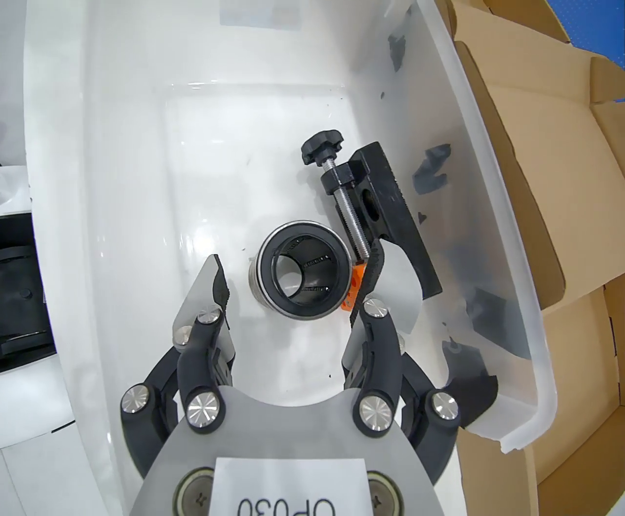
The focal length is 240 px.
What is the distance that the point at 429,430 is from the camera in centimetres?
6.3

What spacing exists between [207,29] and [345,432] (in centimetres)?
24.2

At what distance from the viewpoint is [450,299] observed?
0.527 ft

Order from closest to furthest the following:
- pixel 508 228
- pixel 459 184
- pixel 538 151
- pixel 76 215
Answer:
1. pixel 508 228
2. pixel 459 184
3. pixel 76 215
4. pixel 538 151

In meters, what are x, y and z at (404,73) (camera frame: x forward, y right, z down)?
(0.165, 0.076, -0.132)

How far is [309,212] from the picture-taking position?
0.658 feet

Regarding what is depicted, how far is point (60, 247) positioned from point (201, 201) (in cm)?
9.8

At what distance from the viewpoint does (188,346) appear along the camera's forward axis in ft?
0.258

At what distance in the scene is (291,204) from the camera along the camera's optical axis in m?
0.198

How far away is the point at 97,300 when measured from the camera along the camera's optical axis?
158mm

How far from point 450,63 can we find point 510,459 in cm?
27.0

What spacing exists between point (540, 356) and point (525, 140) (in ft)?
0.649

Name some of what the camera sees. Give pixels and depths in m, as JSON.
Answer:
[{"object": "black screw clamp", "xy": [385, 210], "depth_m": 0.150}]

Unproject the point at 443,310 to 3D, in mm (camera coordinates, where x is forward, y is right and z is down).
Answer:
(168, 104, 42)

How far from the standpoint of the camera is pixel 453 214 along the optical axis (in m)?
0.150

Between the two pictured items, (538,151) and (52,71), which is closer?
(52,71)

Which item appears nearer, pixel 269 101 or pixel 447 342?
pixel 447 342

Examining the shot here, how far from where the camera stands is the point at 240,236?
0.186 meters
